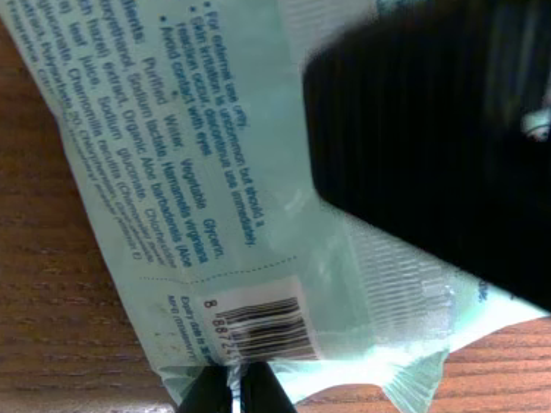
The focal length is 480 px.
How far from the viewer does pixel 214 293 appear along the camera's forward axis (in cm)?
8.1

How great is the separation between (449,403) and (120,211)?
89 millimetres

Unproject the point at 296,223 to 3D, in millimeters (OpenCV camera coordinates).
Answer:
(3, 3, 80)

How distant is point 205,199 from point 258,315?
24 millimetres

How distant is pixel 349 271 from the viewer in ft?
0.291

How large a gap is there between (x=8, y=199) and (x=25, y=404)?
40 millimetres

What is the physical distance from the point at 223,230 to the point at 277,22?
0.108 ft

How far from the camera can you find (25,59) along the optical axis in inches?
2.78

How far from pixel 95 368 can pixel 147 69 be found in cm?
5.7

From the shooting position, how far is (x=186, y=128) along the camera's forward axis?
7.1 cm

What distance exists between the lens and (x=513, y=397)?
11.9cm

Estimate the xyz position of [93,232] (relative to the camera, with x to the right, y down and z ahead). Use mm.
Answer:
(-32, 5, 81)

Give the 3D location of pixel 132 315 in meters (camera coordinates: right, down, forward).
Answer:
(-0.026, 0.020, 0.085)

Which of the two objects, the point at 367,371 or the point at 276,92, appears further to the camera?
the point at 367,371

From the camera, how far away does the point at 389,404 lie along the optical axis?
4.28 inches

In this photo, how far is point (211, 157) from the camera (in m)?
0.073

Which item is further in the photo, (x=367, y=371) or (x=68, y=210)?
(x=367, y=371)

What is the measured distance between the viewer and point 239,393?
0.291 ft

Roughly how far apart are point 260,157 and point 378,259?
0.106 feet

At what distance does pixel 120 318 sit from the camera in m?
0.087

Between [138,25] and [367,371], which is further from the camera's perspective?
[367,371]
